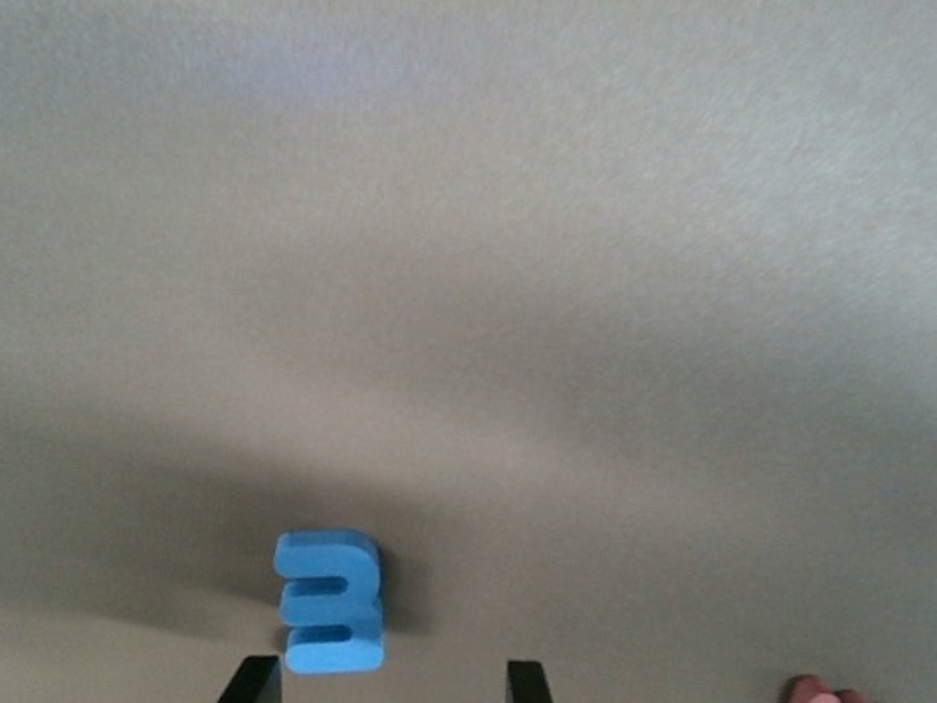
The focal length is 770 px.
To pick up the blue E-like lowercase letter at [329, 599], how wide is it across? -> approximately 2.4 centimeters
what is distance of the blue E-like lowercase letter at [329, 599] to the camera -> approximately 18.2 centimeters
